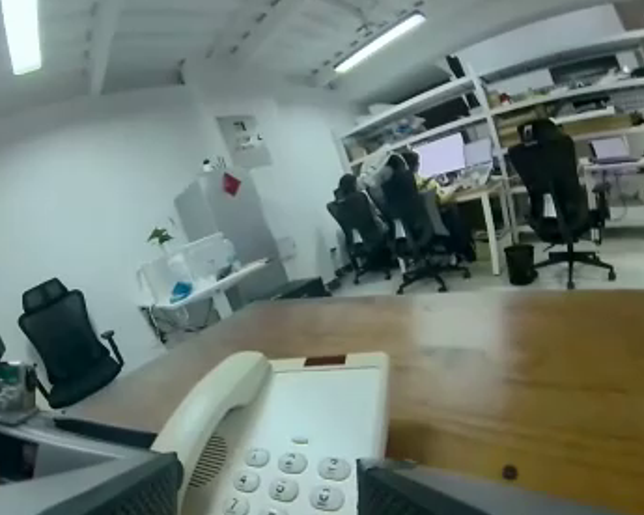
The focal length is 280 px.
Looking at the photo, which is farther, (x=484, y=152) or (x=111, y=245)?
(x=484, y=152)

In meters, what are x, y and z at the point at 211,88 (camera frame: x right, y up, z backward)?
(-1.002, 1.723, -2.545)

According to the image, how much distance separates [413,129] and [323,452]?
186.96 inches

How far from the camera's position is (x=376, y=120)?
3579mm

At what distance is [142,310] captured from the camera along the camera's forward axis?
1984mm

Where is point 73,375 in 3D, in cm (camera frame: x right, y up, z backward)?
(-165.7, -73.3, -130.6)

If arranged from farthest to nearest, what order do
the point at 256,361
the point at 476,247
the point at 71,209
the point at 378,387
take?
the point at 476,247, the point at 71,209, the point at 256,361, the point at 378,387

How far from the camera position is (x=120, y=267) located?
1.912 m

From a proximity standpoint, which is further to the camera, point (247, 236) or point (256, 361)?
point (247, 236)

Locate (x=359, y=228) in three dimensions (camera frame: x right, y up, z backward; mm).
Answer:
(395, 309, -3060)

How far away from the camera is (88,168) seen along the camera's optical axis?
5.970ft

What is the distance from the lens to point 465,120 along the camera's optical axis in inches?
114.05

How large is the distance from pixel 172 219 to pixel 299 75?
277.6cm

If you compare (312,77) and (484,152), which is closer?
(484,152)

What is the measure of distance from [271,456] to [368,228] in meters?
2.994

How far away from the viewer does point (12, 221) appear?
4.460ft

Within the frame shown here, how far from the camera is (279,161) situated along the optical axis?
3.043 meters

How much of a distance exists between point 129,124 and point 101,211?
0.862m

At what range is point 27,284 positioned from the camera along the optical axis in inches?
54.43

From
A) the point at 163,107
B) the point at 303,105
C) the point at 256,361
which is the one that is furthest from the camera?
the point at 303,105

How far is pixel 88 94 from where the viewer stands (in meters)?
1.869

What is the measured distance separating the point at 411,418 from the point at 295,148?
11.185 ft

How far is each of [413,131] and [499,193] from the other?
171.9cm
